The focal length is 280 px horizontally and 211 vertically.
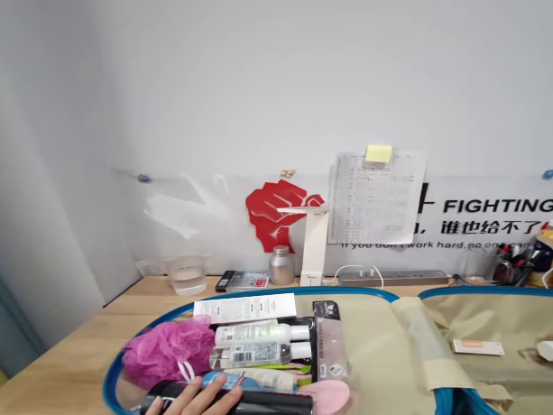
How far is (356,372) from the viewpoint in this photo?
355 millimetres

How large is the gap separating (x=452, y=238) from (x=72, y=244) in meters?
0.898

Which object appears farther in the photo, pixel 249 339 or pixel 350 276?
pixel 350 276

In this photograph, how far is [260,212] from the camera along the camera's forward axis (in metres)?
0.731

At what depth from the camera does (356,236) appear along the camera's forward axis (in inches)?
28.40

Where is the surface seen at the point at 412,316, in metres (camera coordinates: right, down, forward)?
(0.205, 0.219, 0.389)

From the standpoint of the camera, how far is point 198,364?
393mm

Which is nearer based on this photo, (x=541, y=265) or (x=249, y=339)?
(x=249, y=339)

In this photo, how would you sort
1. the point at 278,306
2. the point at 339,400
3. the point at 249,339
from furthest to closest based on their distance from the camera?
the point at 278,306
the point at 249,339
the point at 339,400

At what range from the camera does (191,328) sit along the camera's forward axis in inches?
16.16

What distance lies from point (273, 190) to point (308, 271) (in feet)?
0.935

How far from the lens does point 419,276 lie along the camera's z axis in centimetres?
71.3

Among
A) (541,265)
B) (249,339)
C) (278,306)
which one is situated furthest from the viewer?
(541,265)

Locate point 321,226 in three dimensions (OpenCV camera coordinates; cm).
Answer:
(11.0, 6.3, 68.3)

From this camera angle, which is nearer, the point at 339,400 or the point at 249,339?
the point at 339,400

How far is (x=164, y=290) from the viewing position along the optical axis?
76.1cm

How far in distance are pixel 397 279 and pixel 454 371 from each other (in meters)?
0.463

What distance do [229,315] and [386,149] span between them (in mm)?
543

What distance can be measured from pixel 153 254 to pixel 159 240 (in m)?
0.059

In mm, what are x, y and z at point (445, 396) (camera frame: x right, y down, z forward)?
(179, 267, 259)

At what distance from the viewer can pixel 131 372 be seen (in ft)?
1.255

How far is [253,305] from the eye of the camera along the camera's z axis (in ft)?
1.541

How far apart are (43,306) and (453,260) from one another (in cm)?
102.5
